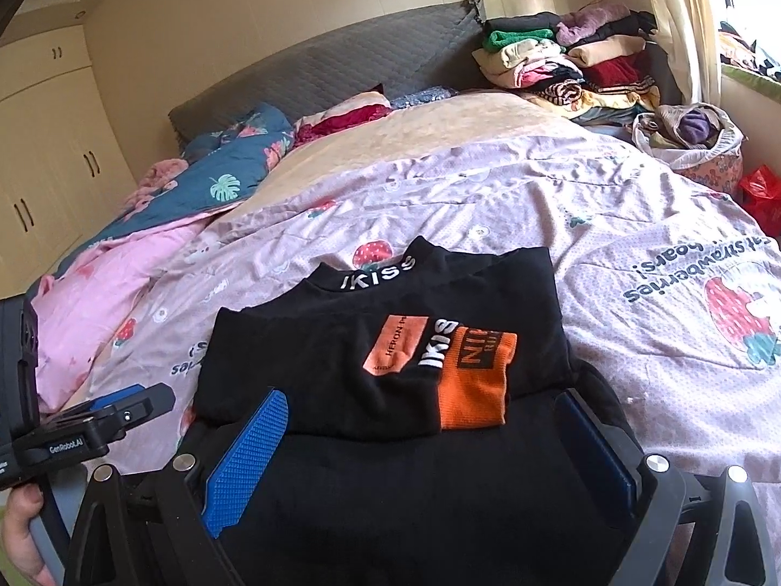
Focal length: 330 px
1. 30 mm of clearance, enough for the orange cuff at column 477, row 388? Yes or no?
no
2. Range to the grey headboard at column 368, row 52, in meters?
roughly 1.557 m
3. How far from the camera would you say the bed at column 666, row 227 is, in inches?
roughly 12.8 in
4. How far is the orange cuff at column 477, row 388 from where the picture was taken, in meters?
roughly 0.243 m
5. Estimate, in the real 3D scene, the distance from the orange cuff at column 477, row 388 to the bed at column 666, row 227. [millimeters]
roughly 319 mm
